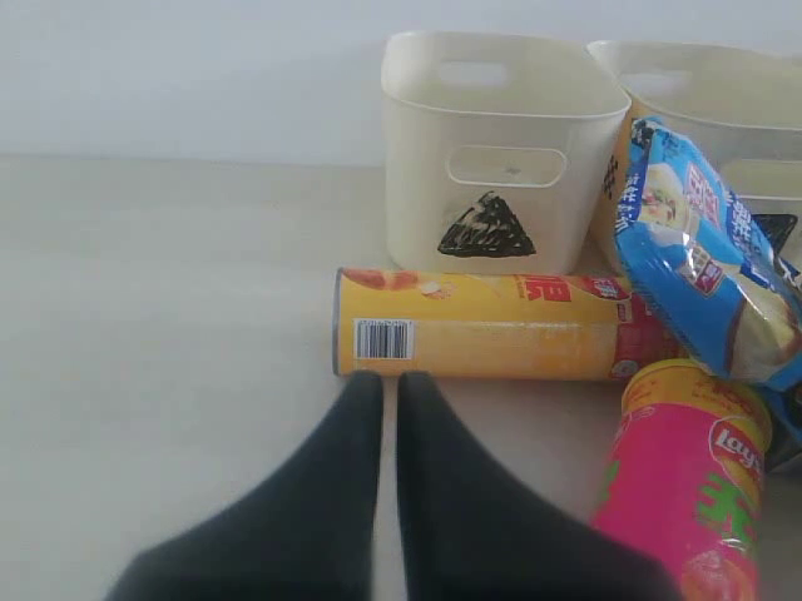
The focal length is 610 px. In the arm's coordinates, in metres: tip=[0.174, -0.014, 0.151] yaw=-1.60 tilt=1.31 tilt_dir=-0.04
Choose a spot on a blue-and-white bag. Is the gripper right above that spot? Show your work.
Blue-and-white bag: at (702, 251)
Spot straight below the gripper: below the image
Offset right in the image ≈ 0.128 m
Offset up in the image ≈ 0.140 m
Image right, in the arm's axes = (cos(yaw), sin(yaw)) = (cos(-1.60), sin(-1.60)) = (-0.029, -1.000)
Image up, in the arm's axes = (-sin(yaw), cos(yaw)) = (1.000, -0.029)
Move = offset right * image right + offset up * image up = 0.128 * (-0.029, -1.000) + 0.140 * (1.000, -0.029) = (0.136, -0.132) m
Goal = tip + move = (0.174, -0.014) + (0.136, -0.132) = (0.310, -0.146) m
Length of the move = sqrt(0.136^2 + (-0.132)^2) = 0.190 m
Lined up (within 0.02 m)? 0.190 >= 0.02, so no
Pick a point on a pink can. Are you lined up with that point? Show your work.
Pink can: at (683, 476)
Spot straight below the gripper: below the image
Offset right in the image ≈ 0.117 m
Offset up in the image ≈ 0.076 m
Image right, in the arm's axes = (cos(yaw), sin(yaw)) = (cos(-1.60), sin(-1.60)) = (-0.029, -1.000)
Image up, in the arm's axes = (-sin(yaw), cos(yaw)) = (1.000, -0.029)
Move = offset right * image right + offset up * image up = 0.117 * (-0.029, -1.000) + 0.076 * (1.000, -0.029) = (0.073, -0.119) m
Goal = tip + move = (0.174, -0.014) + (0.073, -0.119) = (0.247, -0.133) m
Length of the move = sqrt(0.073^2 + (-0.119)^2) = 0.140 m
Lined up (within 0.02 m)? 0.140 >= 0.02, so no
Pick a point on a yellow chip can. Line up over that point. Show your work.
Yellow chip can: at (489, 326)
Spot straight below the gripper: below the image
Offset right in the image ≈ 0.053 m
Offset up in the image ≈ 0.180 m
Image right, in the arm's axes = (cos(yaw), sin(yaw)) = (cos(-1.60), sin(-1.60)) = (-0.029, -1.000)
Image up, in the arm's axes = (-sin(yaw), cos(yaw)) = (1.000, -0.029)
Move = offset right * image right + offset up * image up = 0.053 * (-0.029, -1.000) + 0.180 * (1.000, -0.029) = (0.178, -0.058) m
Goal = tip + move = (0.174, -0.014) + (0.178, -0.058) = (0.352, -0.072) m
Length of the move = sqrt(0.178^2 + (-0.058)^2) = 0.187 m
Already lined up (within 0.02 m)? 0.187 >= 0.02, so no
